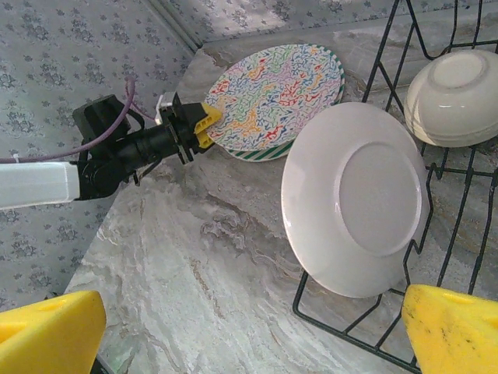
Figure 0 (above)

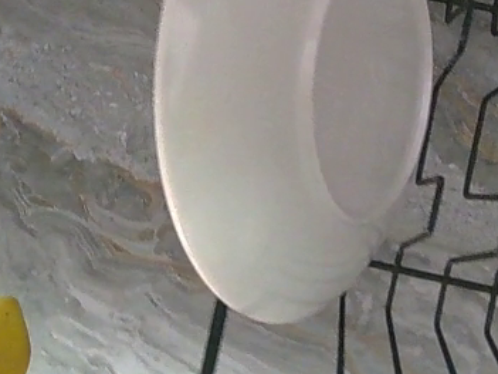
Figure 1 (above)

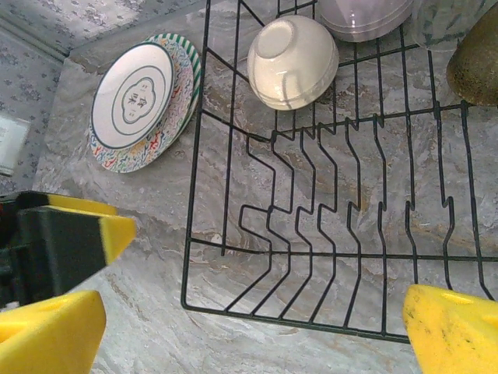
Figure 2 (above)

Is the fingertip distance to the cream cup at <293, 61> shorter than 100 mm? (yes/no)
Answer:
No.
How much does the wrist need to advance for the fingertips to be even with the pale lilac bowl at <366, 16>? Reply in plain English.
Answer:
306 mm forward.
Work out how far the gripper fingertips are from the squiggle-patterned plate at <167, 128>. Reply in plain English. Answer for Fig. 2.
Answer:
The fingertips are 445 mm from the squiggle-patterned plate at <167, 128>.
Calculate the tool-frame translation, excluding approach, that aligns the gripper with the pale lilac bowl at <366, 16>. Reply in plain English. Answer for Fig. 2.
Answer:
Shift it 126 mm to the right and 101 mm up.
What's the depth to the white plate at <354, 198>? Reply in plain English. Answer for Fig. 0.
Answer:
Its depth is about 282 mm.
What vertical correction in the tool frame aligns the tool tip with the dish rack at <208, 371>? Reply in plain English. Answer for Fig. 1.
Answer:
Nudge it 92 mm down.
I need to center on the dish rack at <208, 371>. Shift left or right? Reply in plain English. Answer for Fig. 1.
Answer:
Confirmed: left.
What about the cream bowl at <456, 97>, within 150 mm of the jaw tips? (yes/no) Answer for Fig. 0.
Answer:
No.
